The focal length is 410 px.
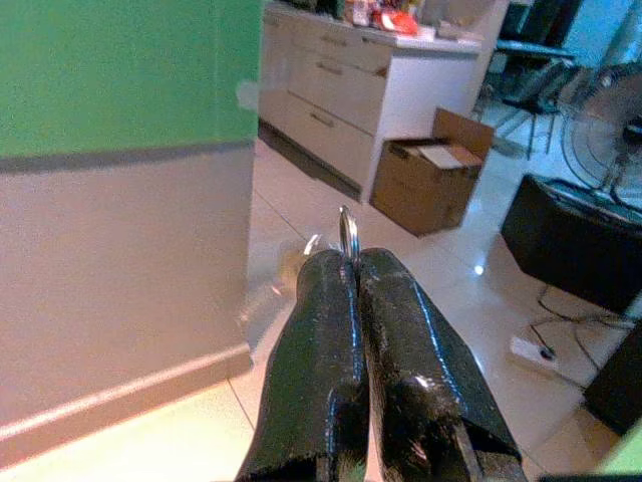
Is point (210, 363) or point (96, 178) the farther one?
point (210, 363)

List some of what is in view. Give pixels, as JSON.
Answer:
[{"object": "metal key ring", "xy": [348, 233]}]

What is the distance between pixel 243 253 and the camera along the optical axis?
0.832m

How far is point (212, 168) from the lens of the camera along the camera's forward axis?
2.297 feet

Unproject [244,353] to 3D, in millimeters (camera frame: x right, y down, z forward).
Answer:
(-177, 272, 955)

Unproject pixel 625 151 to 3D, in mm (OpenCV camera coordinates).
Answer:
(921, -262, 1216)

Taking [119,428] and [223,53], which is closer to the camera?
[223,53]

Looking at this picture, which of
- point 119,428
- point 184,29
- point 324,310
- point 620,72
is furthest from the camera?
point 620,72

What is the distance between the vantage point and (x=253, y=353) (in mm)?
985

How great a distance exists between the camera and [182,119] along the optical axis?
629mm

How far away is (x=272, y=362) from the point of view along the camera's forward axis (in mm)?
65

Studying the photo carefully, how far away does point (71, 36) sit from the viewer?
20.04 inches

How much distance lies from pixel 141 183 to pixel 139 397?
0.487m

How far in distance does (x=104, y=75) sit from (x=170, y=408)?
67.0cm

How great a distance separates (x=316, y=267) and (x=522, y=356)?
113.3 cm

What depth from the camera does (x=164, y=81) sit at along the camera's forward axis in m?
0.588

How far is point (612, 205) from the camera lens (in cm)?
126.1

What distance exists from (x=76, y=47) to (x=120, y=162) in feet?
0.529
